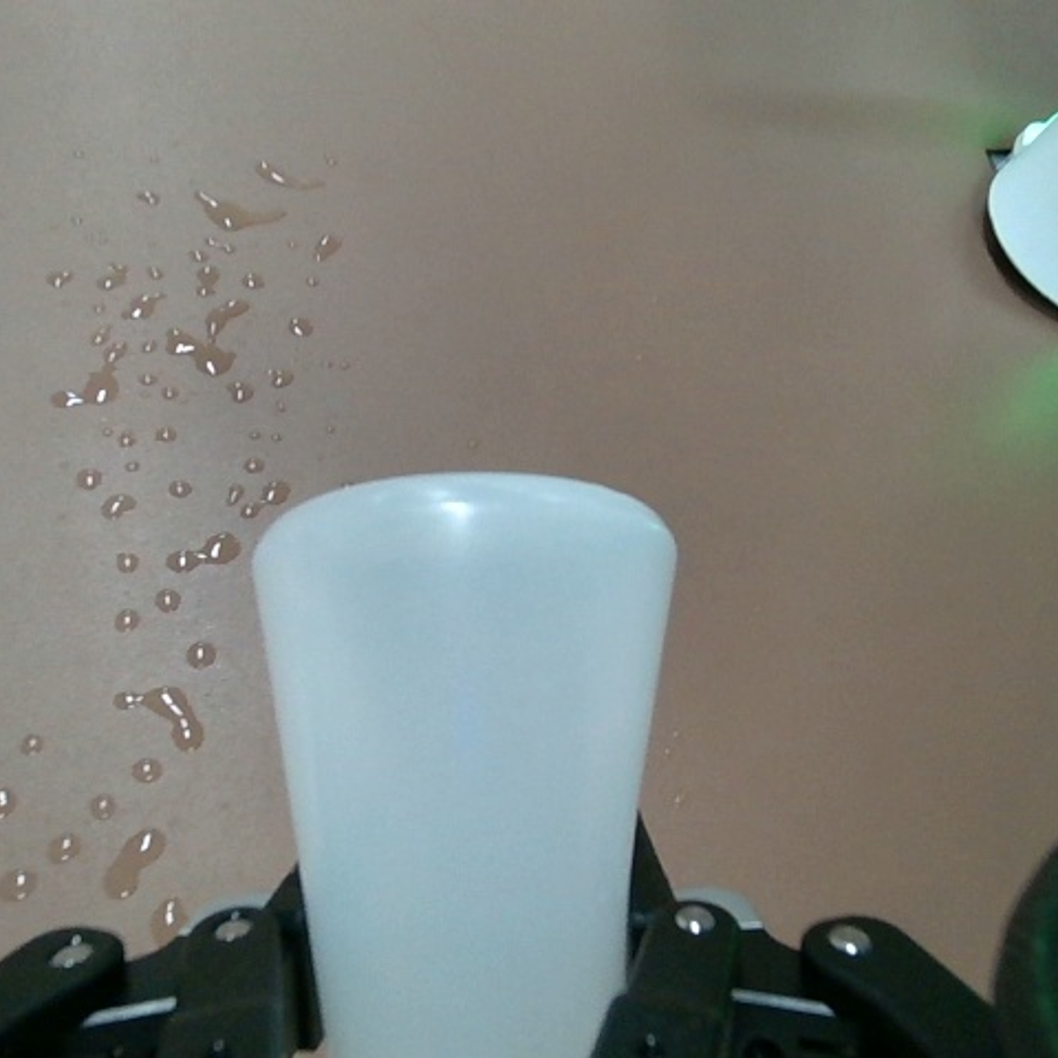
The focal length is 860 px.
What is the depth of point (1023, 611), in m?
0.431
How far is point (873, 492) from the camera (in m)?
0.440
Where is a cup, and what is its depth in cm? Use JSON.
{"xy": [466, 622], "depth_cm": 11.4}
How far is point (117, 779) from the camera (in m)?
0.307
